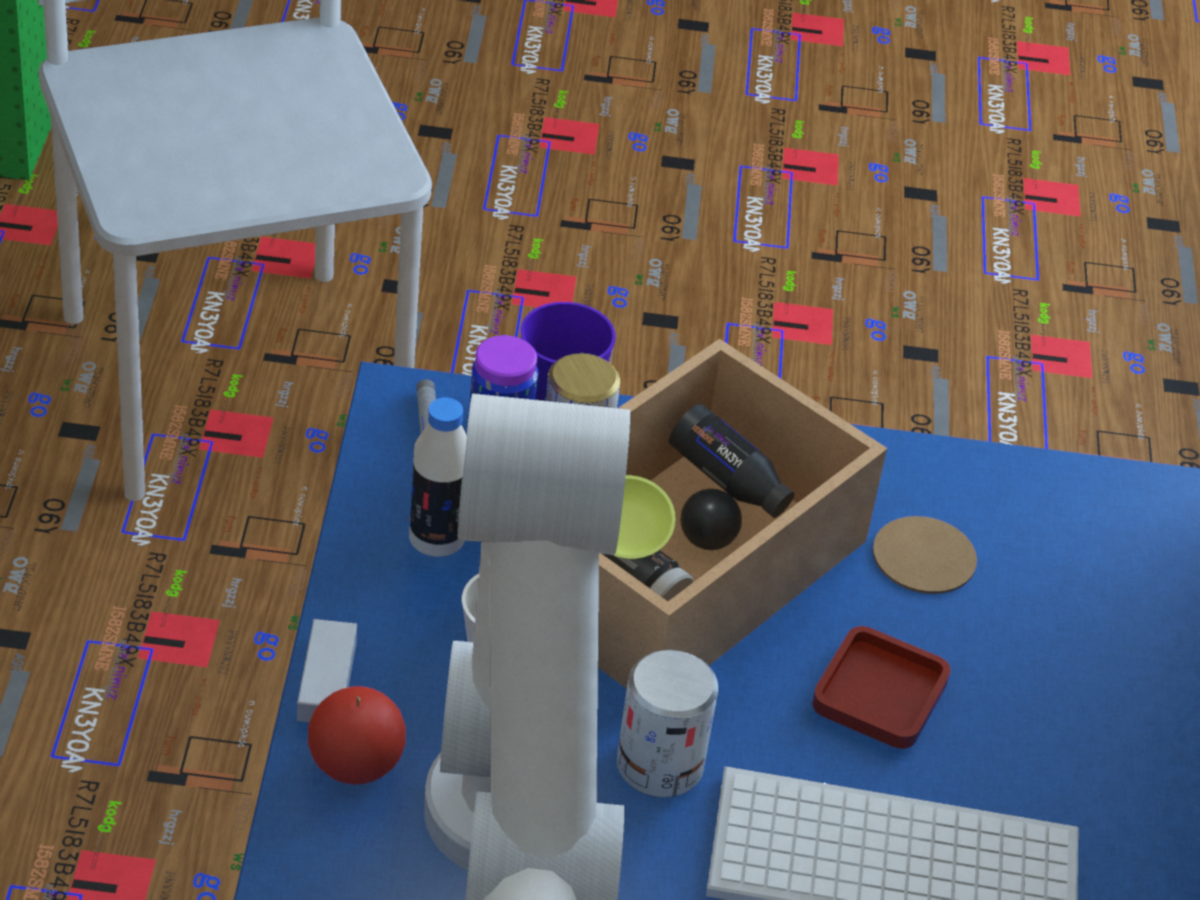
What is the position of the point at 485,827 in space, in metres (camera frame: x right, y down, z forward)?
(-0.087, 0.287, 1.996)

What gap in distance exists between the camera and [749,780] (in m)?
2.21

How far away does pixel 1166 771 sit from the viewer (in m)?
2.28

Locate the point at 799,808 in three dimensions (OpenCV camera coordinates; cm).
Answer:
(16.7, 29.9, 219.4)

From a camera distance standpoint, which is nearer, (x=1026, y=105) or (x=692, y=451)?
(x=692, y=451)

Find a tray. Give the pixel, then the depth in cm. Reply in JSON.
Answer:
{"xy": [881, 687], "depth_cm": 231.5}

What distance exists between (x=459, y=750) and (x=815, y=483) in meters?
0.54

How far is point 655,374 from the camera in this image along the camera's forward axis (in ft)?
12.71

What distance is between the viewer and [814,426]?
240.6 centimetres

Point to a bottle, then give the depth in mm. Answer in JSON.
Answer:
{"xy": [730, 460], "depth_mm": 2385}

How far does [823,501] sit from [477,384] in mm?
329

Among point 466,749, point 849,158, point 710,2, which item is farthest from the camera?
point 710,2

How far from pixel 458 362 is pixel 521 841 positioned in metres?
1.92

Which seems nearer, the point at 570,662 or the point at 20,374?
the point at 570,662

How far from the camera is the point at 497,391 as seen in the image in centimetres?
236.2

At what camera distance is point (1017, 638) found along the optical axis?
2378 mm

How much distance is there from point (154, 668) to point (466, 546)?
1.09 metres

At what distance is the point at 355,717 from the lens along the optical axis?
214.4 centimetres

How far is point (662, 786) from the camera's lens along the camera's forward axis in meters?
2.19
